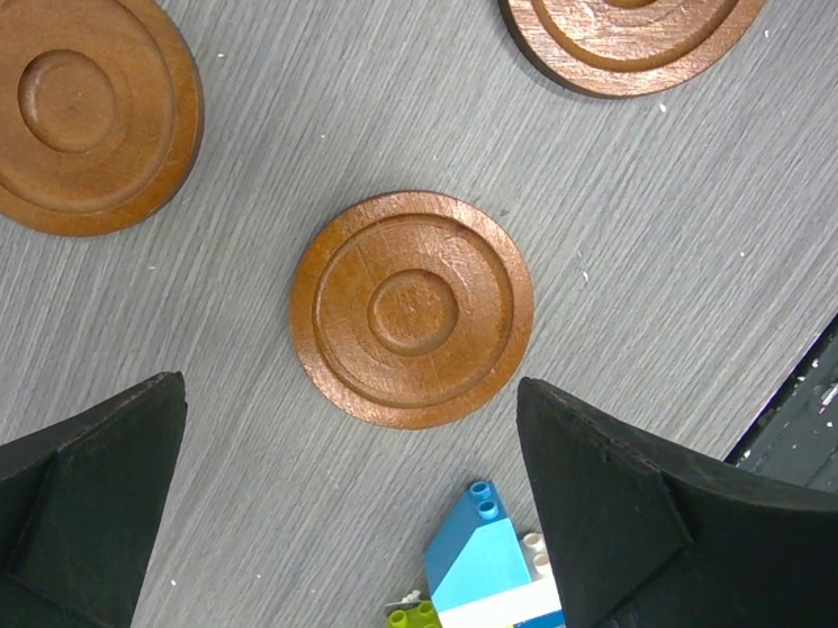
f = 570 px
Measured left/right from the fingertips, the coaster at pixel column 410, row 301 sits 2.6 cm to the right.
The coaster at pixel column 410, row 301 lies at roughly 25.6 cm from the camera.
